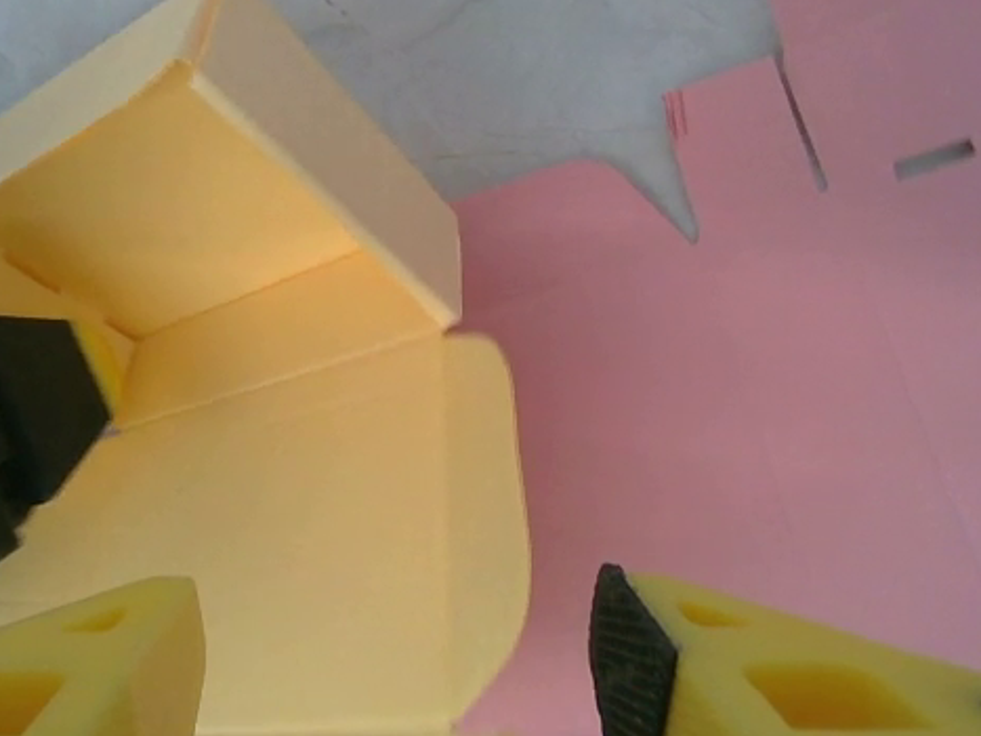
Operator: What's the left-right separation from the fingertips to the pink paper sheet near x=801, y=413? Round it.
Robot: 5 inches right
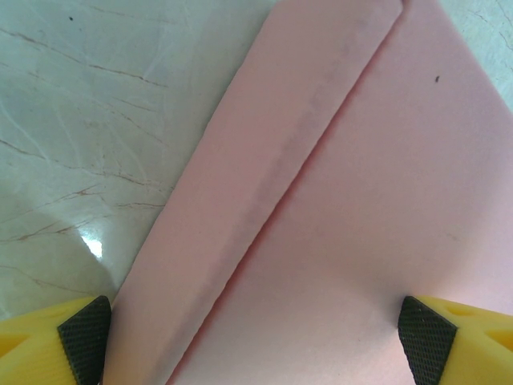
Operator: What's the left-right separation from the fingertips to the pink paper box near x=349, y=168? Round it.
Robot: 1 inch right
